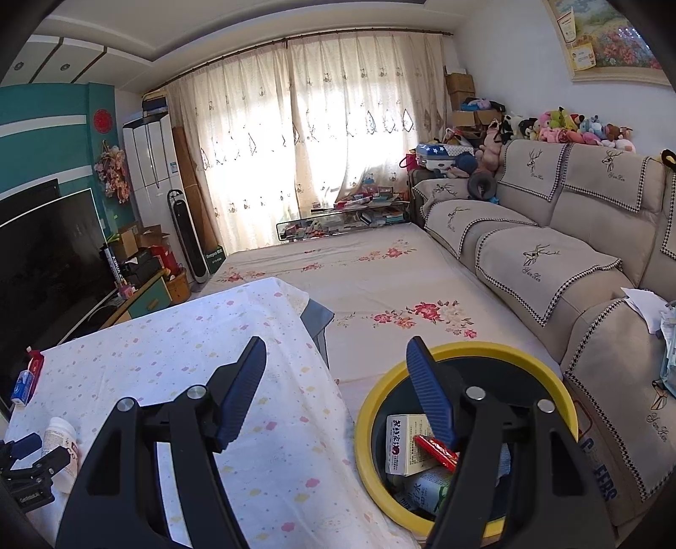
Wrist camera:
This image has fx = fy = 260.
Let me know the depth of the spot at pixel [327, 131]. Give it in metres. Approximately 2.326 m.
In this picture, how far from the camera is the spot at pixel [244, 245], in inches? Approximately 107.9 in.
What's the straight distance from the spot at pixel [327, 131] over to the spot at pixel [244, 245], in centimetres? Approximately 149.8 cm.
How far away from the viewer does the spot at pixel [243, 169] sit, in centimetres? Approximately 242.6 cm.
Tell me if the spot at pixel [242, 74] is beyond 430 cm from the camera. No.
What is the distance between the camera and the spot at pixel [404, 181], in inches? Approximately 98.9 in.
